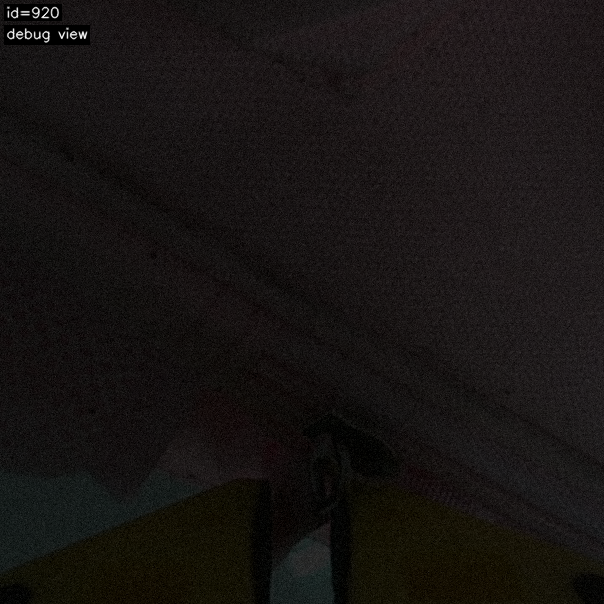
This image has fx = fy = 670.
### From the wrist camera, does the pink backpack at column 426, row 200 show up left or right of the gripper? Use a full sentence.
Relative to my fingers, the pink backpack at column 426, row 200 is on my right.

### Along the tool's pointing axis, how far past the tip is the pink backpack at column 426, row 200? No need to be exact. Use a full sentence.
The along-axis distance from the fingertips to the pink backpack at column 426, row 200 works out to 1 centimeter.

